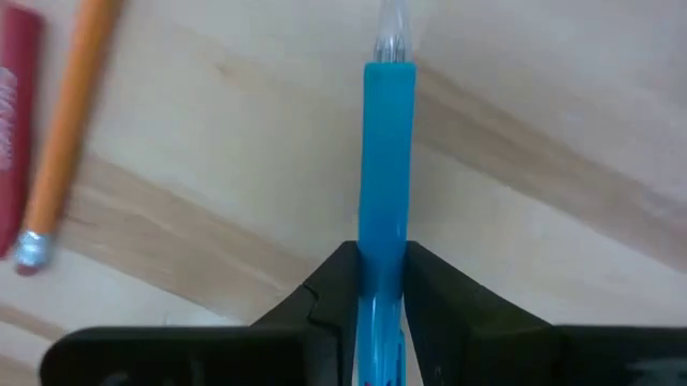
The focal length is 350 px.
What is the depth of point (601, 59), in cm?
10.2
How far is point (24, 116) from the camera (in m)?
0.11
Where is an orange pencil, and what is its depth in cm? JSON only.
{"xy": [64, 140], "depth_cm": 11.3}
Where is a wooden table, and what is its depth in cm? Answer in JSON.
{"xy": [558, 129], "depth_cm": 10.8}
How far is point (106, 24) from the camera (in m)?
0.10
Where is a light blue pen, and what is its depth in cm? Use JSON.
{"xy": [385, 182], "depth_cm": 9.3}
